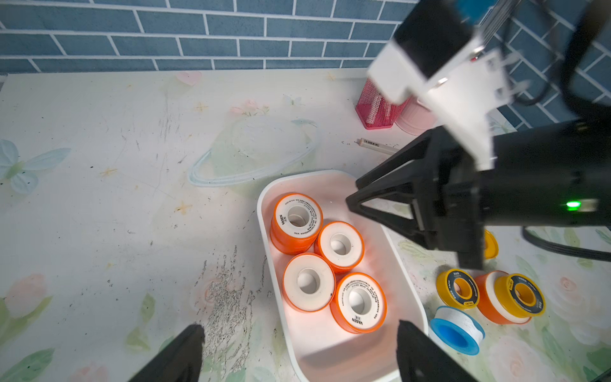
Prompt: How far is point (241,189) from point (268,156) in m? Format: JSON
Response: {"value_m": 0.08}

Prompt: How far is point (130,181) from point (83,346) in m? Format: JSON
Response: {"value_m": 0.21}

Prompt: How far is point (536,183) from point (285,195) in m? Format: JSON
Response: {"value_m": 0.24}

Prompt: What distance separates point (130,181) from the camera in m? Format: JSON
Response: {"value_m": 0.34}

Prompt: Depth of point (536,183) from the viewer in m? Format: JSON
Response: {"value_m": 0.11}

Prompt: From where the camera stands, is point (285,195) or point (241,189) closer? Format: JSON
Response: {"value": "point (285,195)"}

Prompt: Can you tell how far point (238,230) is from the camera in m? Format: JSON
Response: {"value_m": 0.33}

